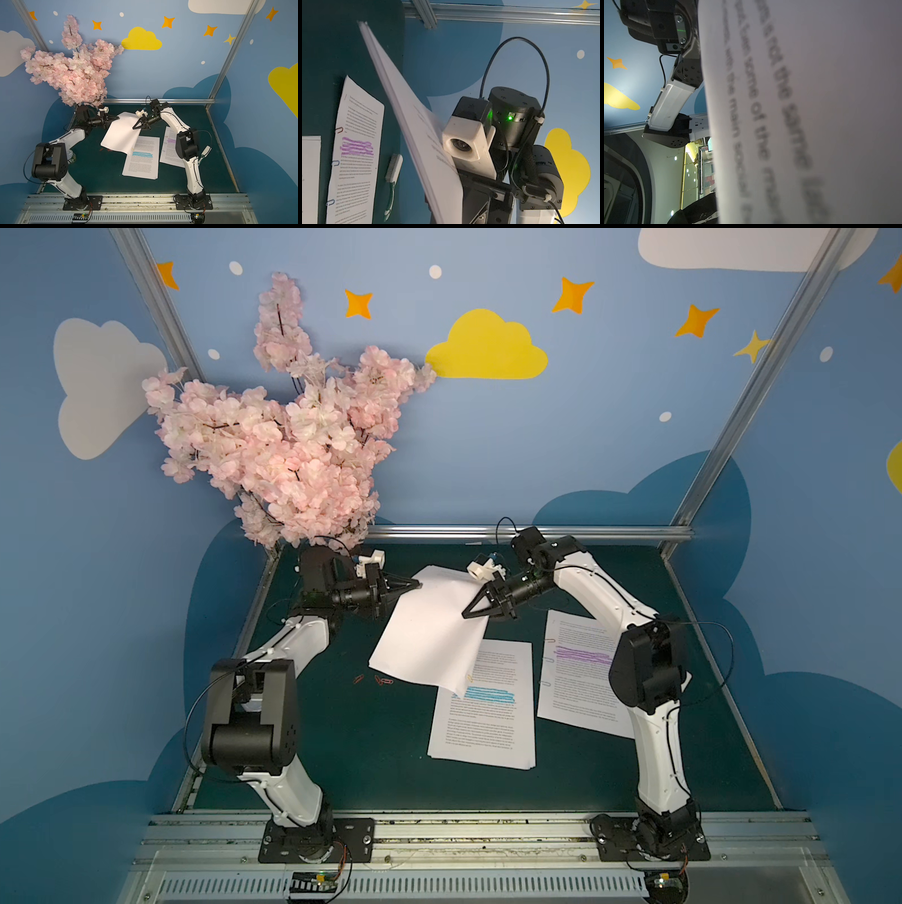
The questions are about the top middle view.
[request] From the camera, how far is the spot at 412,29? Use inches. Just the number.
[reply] 31.6
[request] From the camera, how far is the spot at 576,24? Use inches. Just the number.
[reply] 29.7
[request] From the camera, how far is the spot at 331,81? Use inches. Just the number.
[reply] 15.5
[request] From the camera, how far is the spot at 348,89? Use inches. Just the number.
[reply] 17.4
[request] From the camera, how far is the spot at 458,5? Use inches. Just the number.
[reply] 30.0
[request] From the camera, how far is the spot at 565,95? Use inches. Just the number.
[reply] 30.3
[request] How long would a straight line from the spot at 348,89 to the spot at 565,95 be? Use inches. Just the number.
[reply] 26.0
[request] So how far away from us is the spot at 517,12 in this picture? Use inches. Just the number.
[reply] 29.6
